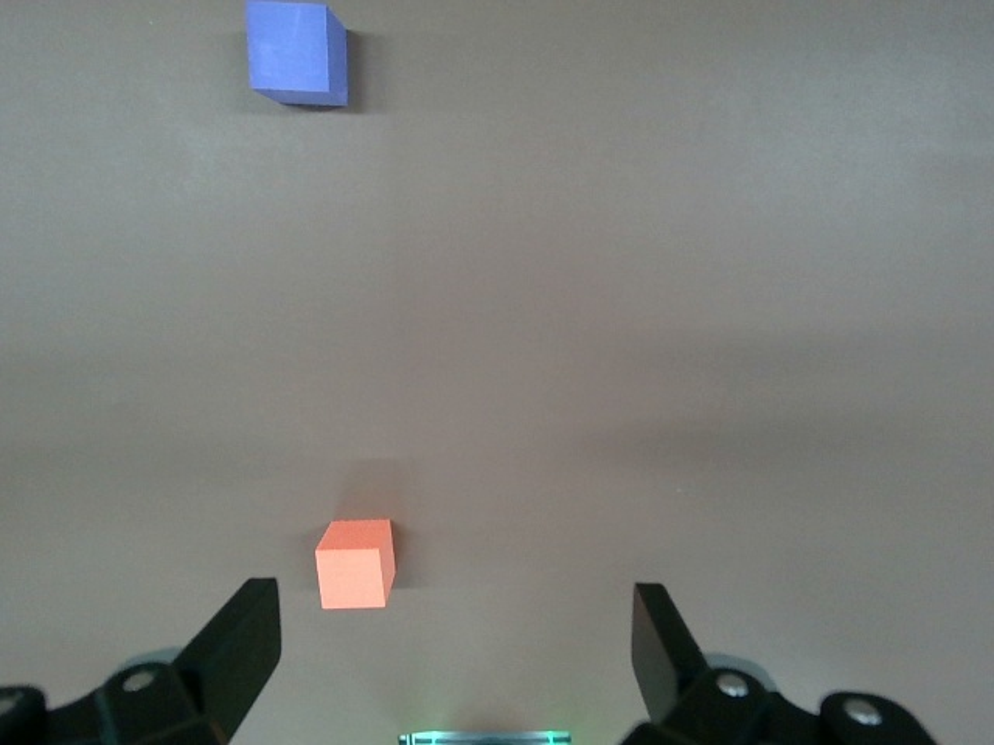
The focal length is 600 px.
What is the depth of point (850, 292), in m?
0.557
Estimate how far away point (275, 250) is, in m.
0.540
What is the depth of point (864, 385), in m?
0.581
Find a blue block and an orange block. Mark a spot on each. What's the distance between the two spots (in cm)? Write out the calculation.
Blue block: pixel (298, 62), depth ≈ 44.6 cm
Orange block: pixel (353, 554), depth ≈ 55.6 cm
Difference in the image plane ≈ 40.1 cm
Depth difference = 55.6 − 44.6 = 11.0 cm
Straight-line distance = √(difference in the image plane² + depth difference²) = √(40.1² + 11.0²) = 41.6 cm
